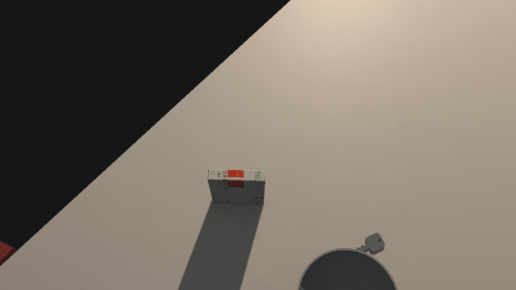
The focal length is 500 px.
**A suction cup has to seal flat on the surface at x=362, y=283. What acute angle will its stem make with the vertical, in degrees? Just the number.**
46

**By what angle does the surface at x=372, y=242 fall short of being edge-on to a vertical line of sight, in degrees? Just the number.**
89

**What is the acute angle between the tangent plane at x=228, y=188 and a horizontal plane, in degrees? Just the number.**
90

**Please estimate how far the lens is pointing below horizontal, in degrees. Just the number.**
66

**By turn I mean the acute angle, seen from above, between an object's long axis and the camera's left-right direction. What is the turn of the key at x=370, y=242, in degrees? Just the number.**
24

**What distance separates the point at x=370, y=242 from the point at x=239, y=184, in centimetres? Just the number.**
21

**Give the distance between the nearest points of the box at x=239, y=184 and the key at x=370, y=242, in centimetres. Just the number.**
15

